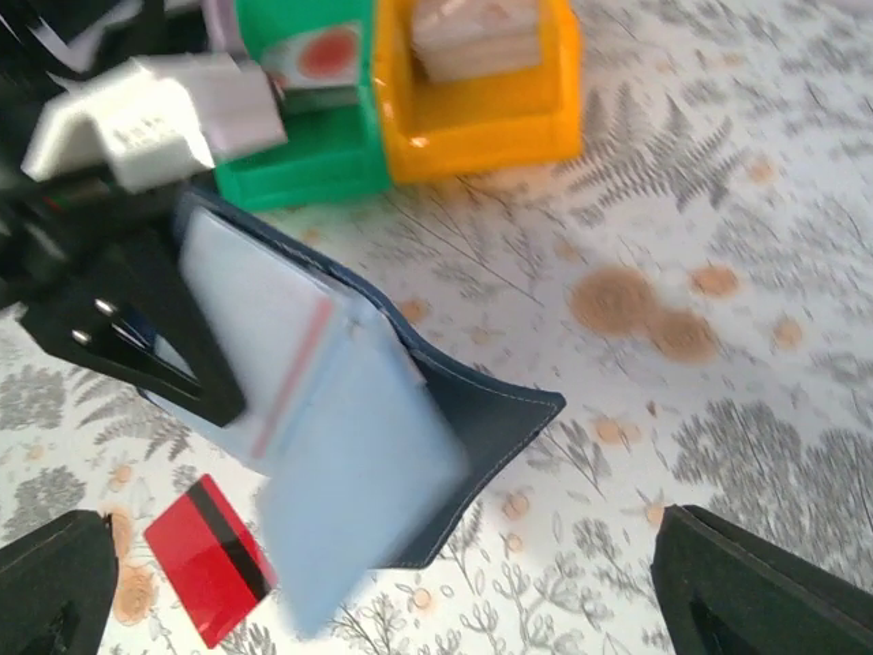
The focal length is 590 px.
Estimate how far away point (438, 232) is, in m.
0.39
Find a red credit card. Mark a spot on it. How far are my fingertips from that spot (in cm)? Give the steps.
Where the fingertips would meet: at (389, 541), depth ≈ 9.5 cm
Red credit card: at (208, 553), depth ≈ 34.0 cm
Forward = object depth − fingertip depth = 34.0 − 9.5 = 24.5 cm
Right of the fingertips ≈ -10.1 cm
Down from the fingertips ≈ 9.5 cm
Straight-line distance = √(forward² + right² + down²) = √(24.5² + (-10.1)² + 9.5²) = 28.2 cm
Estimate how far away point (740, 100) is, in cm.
37.3
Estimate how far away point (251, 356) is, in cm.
21.4
